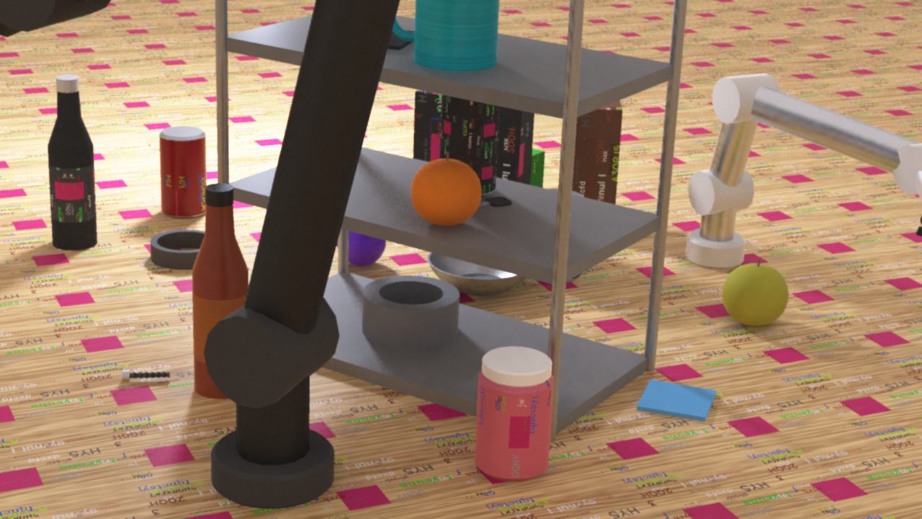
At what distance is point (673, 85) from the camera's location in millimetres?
1734

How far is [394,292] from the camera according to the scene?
1915 mm

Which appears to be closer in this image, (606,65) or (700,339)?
(606,65)

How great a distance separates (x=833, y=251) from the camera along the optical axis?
2273 millimetres

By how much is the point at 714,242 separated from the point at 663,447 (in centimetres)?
57.5

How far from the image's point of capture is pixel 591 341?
1887 millimetres

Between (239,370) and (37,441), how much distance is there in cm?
28.1

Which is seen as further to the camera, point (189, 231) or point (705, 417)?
point (189, 231)

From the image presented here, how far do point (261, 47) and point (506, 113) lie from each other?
1.671ft

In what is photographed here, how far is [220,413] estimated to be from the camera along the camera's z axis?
170.3 centimetres

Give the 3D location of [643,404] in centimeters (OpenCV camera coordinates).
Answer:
(20.0, 15.9, 175.3)

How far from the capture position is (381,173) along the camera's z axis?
1900mm

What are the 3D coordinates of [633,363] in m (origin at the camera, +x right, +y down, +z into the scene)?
(0.197, 0.119, 1.830)

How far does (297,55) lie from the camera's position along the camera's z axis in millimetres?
1723

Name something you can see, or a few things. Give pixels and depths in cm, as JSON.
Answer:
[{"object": "jar", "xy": [513, 414], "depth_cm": 155.2}, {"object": "bottle", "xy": [71, 172], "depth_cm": 211.6}]

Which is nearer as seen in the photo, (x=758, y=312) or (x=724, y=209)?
(x=758, y=312)

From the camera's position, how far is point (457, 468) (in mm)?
1605

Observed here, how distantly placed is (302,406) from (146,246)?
73.1cm
